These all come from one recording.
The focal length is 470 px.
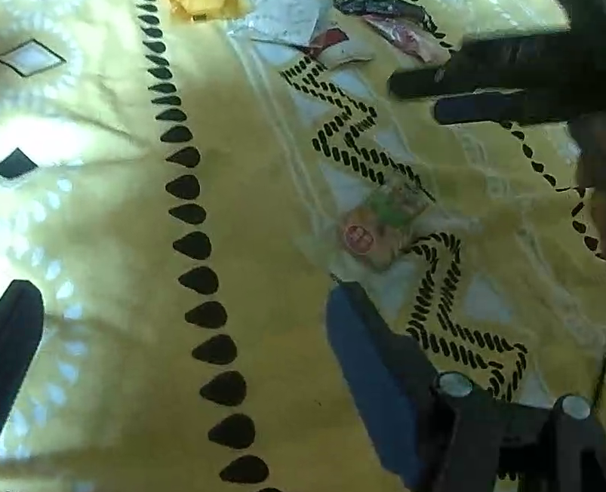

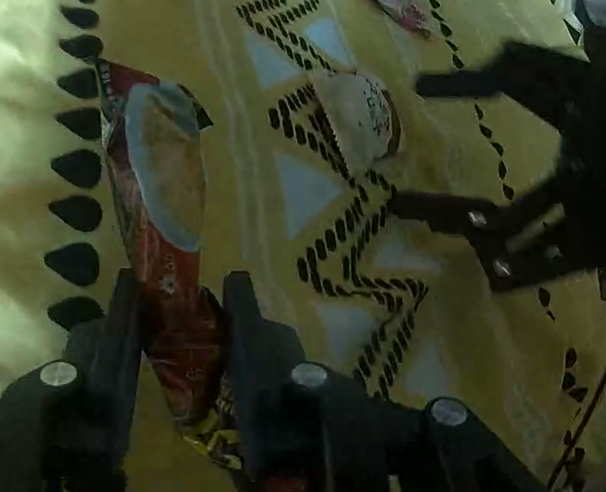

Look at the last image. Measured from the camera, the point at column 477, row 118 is 14.3 inches away.
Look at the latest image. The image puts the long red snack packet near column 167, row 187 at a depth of 3.8 inches.
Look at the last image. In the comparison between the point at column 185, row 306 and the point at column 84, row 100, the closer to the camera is the point at column 185, row 306.
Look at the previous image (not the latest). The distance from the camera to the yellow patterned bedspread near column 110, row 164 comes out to 9.0 inches.
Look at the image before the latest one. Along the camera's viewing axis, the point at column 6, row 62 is 9.3 inches out.
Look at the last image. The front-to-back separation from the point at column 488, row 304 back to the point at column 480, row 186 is 1.7 inches.
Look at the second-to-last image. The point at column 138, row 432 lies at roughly 6.3 inches from the camera.
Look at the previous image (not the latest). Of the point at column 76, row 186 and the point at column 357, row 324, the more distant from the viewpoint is the point at column 76, row 186.
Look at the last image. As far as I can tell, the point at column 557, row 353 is 12.5 inches from the camera.
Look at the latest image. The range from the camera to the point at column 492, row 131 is 14.7 inches.
